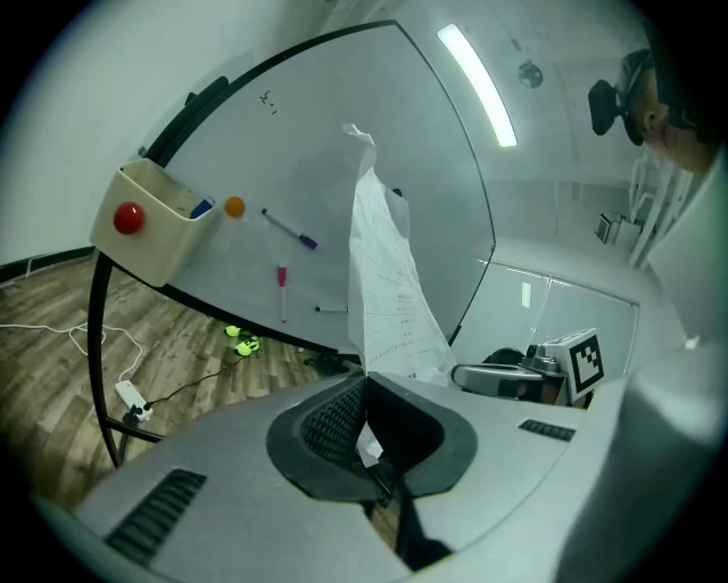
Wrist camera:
The distance from the surface at x=271, y=169 to the surface at x=224, y=359 is 1603mm.
The distance from the camera to the surface at x=275, y=211 is 262mm.
Looking at the surface at x=271, y=169 and the surface at x=513, y=261, the one further back is the surface at x=513, y=261.
Comparing the surface at x=456, y=233 with the surface at x=224, y=359, the nearer to the camera is the surface at x=456, y=233.
The range from the camera to the surface at x=479, y=175 is 633mm.
The distance from the camera to the surface at x=454, y=231 is 615mm.
